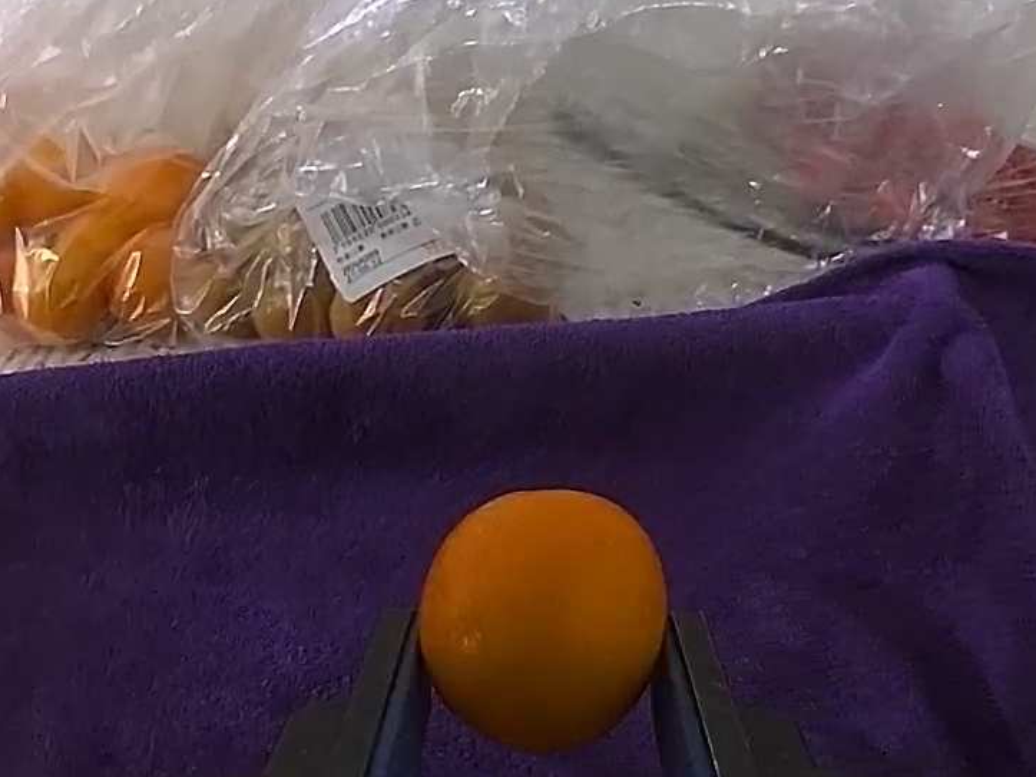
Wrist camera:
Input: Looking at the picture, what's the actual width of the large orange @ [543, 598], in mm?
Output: 30 millimeters
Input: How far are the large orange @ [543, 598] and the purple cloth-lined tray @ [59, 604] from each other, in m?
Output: 0.137 meters
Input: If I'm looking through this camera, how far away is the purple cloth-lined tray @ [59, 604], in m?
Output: 0.180 meters
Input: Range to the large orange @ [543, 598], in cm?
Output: 10.3 centimeters
